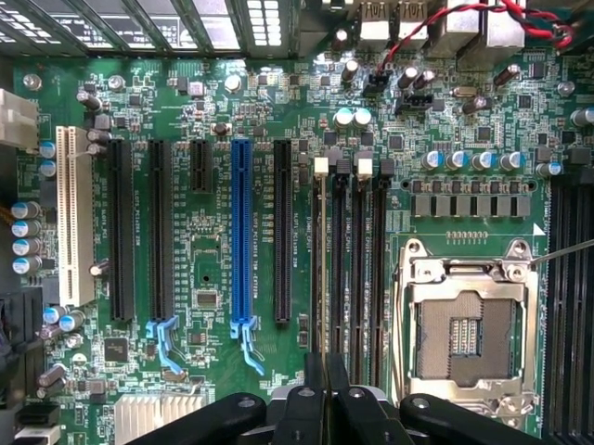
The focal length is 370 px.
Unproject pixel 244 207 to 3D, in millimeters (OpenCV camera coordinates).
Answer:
(-26, -10, 182)

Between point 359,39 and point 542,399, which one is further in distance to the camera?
point 542,399

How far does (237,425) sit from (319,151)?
137 millimetres

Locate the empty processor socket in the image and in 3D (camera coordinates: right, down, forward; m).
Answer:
[463,321], at (0.088, 0.050, 0.190)

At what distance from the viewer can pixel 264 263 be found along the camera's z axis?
19.0 cm

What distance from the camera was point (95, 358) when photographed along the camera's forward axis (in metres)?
0.190

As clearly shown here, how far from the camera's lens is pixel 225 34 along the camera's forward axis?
16.7 cm

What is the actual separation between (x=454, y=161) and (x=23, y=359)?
233 mm

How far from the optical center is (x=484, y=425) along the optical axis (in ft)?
0.270

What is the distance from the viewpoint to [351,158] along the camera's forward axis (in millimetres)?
188

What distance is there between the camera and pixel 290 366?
0.631 feet

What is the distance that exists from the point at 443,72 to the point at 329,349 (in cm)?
15.5

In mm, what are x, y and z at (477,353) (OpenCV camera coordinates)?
(96, 67, 192)

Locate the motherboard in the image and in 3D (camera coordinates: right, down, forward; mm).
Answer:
[213,241], at (-43, 8, 189)

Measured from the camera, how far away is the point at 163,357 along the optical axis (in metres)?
0.177

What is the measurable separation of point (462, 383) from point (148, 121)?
213 mm

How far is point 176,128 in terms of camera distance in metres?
0.186
